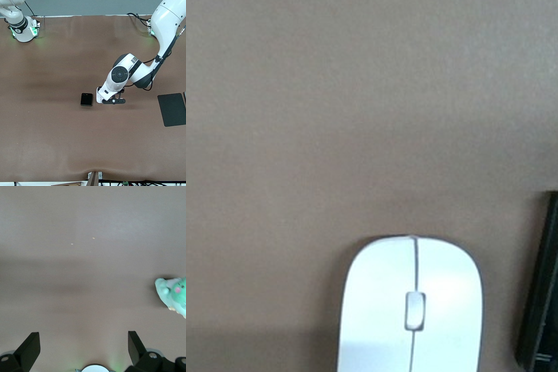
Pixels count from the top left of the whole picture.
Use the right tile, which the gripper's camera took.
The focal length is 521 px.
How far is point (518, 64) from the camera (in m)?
0.199
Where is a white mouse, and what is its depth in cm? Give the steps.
Location: (407, 355)
Edges: (337, 351), (478, 361)
Size in the image = √((478 − 337)² + (361 − 351)²) = 141 px
Real size ≈ 5.7 cm
Depth = focal length × real size ÷ size in the image = 521 × 5.7 ÷ 141 = 21.1 cm
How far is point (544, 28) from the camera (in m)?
0.195
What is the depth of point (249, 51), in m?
0.194
